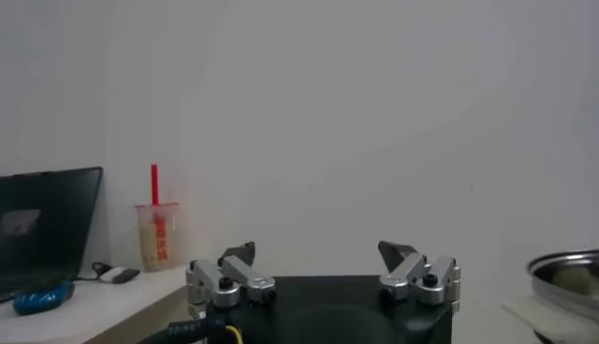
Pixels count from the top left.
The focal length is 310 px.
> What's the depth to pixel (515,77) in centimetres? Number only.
60.4
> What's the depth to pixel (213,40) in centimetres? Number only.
71.1
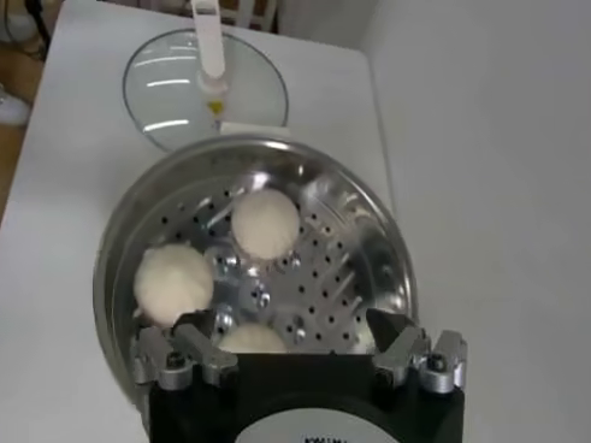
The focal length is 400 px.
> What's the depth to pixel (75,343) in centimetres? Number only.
47.7
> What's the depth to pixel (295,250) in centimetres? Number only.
45.3
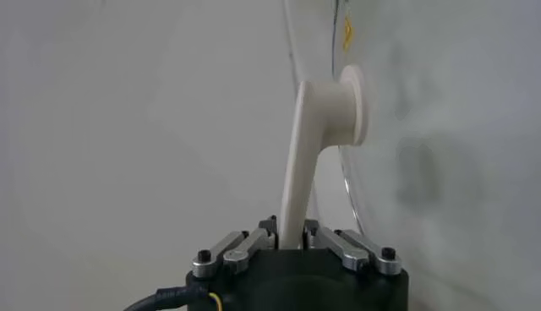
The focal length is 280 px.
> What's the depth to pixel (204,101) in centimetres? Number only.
51.0
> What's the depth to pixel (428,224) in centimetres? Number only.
22.1
